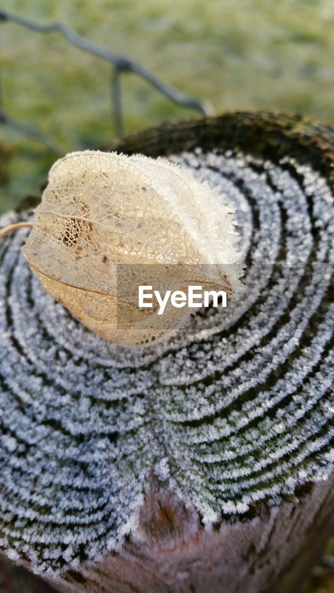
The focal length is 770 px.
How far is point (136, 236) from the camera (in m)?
0.157
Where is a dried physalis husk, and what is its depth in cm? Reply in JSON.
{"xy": [129, 241], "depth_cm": 15.7}
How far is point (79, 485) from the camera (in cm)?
16.1
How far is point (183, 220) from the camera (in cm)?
15.7
